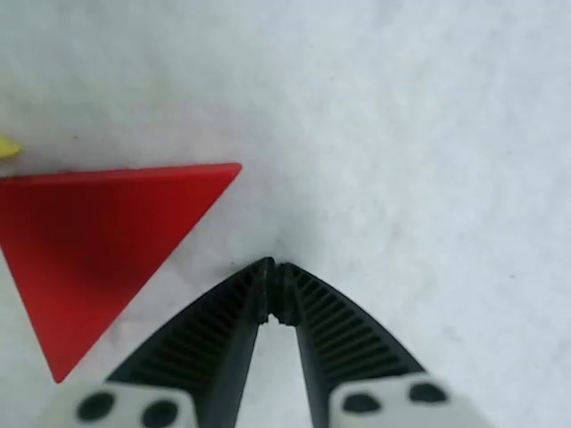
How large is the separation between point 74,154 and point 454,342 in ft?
0.396

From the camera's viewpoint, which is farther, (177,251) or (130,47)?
(177,251)

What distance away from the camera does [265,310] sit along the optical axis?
4.17 inches

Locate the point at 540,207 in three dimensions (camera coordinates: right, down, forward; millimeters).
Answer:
(64, -2, 105)

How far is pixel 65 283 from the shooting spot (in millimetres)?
118

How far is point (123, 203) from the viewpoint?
10.7 centimetres

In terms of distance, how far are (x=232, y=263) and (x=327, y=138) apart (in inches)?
1.77

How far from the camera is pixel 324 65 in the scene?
9.3 cm

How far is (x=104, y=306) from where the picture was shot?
4.81 inches

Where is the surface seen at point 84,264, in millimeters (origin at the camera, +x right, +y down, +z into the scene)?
(-60, 14, 115)

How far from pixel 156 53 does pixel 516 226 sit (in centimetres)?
10.0

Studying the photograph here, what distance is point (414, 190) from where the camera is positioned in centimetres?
10.5

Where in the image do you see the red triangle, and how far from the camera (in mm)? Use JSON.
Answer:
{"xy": [90, 240], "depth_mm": 112}

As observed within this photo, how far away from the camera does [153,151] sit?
4.07 inches

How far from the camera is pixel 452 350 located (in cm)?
12.5
